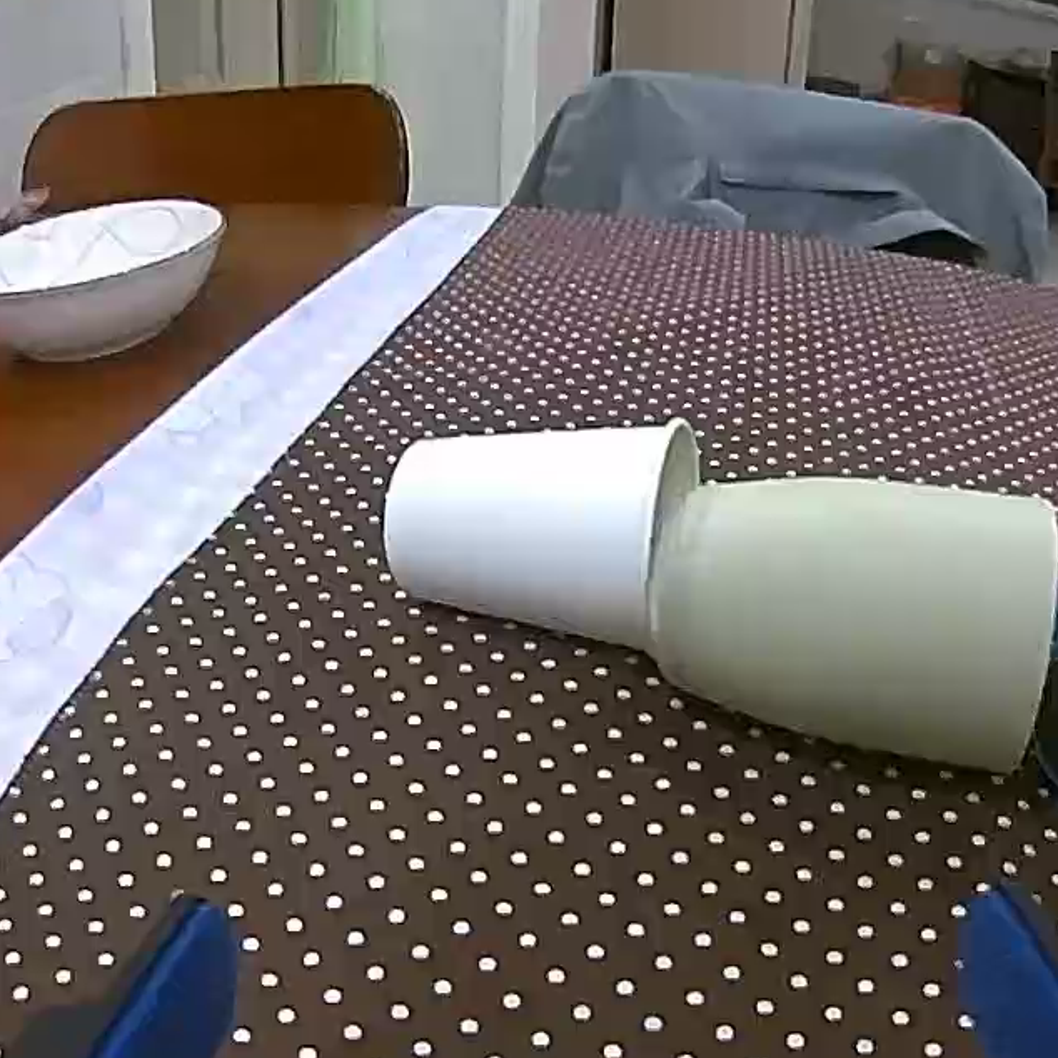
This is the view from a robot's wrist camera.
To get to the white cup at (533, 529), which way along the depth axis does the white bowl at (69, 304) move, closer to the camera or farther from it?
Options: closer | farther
closer
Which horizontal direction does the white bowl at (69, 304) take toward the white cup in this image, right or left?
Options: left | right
right
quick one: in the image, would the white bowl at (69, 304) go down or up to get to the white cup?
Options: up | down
down
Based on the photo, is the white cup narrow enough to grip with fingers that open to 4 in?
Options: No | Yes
Yes
